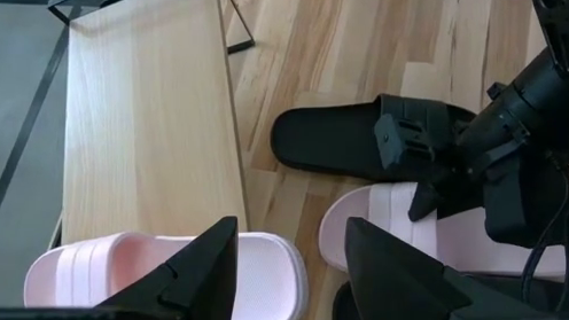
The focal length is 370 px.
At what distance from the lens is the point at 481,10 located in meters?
0.495

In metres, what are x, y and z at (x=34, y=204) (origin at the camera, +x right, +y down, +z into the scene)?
(-1.184, 0.212, 1.683)

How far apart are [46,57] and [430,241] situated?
2.282 metres

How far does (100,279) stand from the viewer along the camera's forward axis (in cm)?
27.0

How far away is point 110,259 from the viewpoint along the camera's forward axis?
0.277 m

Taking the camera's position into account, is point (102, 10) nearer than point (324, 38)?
Yes

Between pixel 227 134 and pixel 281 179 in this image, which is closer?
pixel 227 134

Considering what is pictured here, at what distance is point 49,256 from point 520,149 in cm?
38.0

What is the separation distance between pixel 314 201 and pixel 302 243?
0.055 meters

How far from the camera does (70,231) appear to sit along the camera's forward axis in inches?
14.37

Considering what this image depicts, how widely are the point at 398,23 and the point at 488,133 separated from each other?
29.5cm

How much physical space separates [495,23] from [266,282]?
0.438 metres

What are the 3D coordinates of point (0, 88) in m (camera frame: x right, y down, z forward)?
(-1.593, -0.400, 1.996)

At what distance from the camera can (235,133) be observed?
1.164 feet

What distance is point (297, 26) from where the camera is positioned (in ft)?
1.815

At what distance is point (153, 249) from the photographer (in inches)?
11.77

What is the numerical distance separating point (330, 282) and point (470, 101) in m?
0.274

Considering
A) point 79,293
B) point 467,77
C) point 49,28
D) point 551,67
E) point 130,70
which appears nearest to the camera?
point 551,67

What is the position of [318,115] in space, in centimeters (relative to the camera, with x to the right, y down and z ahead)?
(4.1, -5.5, 46.8)

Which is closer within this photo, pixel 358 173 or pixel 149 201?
pixel 149 201

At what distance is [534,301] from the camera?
0.334 meters

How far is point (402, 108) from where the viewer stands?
0.417 m

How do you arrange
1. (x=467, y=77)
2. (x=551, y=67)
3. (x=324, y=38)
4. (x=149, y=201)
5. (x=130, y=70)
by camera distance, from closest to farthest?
1. (x=551, y=67)
2. (x=149, y=201)
3. (x=130, y=70)
4. (x=467, y=77)
5. (x=324, y=38)
